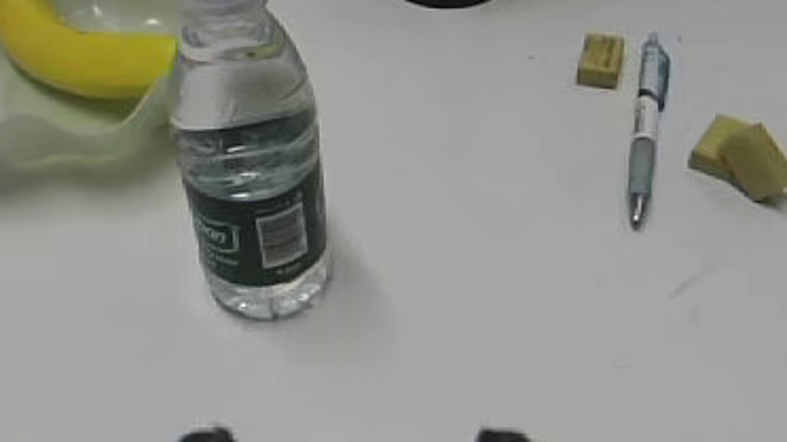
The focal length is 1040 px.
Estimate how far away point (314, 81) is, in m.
0.58
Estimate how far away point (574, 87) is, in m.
0.56
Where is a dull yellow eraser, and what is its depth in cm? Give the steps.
Location: (760, 170)
Edges: (736, 134), (776, 194)
Apparent span = √((776 − 736)² + (194 − 134)²) = 72 px
Actual span ≈ 3.2 cm
Depth = focal length × actual span / apparent span = 1040 × 3.2 / 72 = 46.2 cm
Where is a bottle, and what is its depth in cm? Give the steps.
Location: (244, 117)
Edges: (177, 135), (315, 116)
Apparent span = √((315 − 177)² + (135 − 116)²) = 139 px
Actual span ≈ 5.3 cm
Depth = focal length × actual span / apparent span = 1040 × 5.3 / 139 = 39.7 cm
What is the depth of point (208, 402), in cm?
43.3
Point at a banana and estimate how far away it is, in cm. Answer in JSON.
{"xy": [98, 64], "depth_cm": 54.3}
